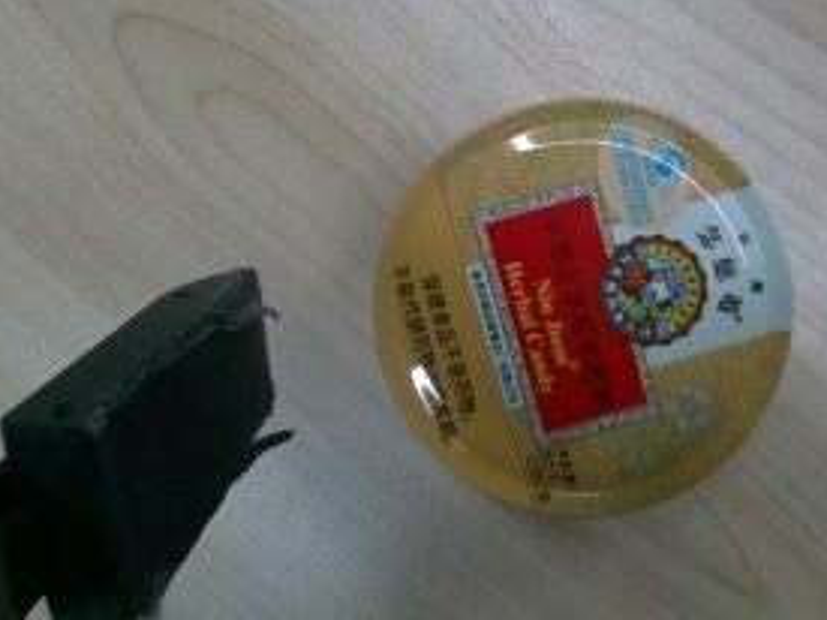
Prompt: how long is the thing, the red label at (x=548, y=245)
Measure in cm. Digits only.
Response: 3.6

Prompt: Verify: width of the round candy tin at (x=587, y=290) > 9.8 centimeters? (yes/no)
Response: no

Prompt: The red label at (x=548, y=245) — how wide is it in reality? Measure in cm. Digits only.
Response: 1.4

